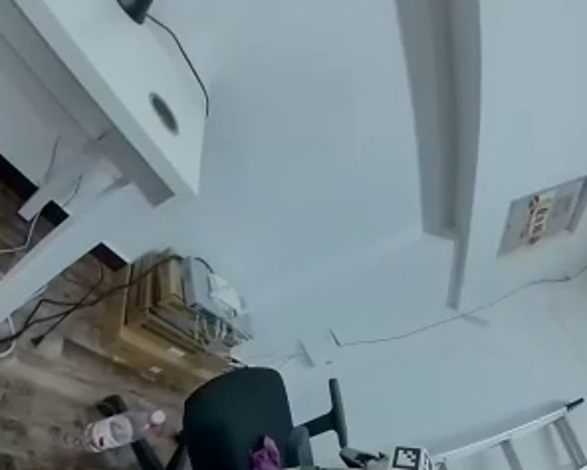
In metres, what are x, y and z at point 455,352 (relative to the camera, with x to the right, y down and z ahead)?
(0.964, 0.654, 1.530)

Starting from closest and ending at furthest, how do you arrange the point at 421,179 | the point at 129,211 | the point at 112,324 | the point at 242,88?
1. the point at 129,211
2. the point at 242,88
3. the point at 112,324
4. the point at 421,179

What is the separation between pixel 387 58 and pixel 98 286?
4.039ft

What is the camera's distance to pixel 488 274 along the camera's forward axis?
1.44 meters

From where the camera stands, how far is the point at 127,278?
3.527 feet

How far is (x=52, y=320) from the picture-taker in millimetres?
778

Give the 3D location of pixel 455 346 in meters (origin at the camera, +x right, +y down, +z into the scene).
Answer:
(0.971, 0.624, 1.552)

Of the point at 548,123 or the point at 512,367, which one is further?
the point at 512,367

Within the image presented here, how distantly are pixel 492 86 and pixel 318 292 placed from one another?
3.548 feet

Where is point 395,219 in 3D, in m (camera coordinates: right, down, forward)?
(0.432, -0.079, 1.264)

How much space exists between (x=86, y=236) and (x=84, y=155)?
22.22 inches

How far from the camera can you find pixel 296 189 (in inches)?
43.06

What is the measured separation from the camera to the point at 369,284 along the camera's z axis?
1.46m

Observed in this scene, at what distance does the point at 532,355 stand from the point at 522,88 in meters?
1.47

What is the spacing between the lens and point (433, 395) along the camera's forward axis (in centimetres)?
141.2

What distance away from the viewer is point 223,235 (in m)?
1.16

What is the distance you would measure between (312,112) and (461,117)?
49.0 cm

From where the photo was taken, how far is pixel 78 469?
564 mm

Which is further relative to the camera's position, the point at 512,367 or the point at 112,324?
the point at 512,367

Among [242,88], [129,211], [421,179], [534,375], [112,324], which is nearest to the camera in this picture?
[129,211]

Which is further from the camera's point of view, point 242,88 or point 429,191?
point 429,191

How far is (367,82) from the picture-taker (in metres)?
0.89

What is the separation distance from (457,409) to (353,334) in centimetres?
74.7
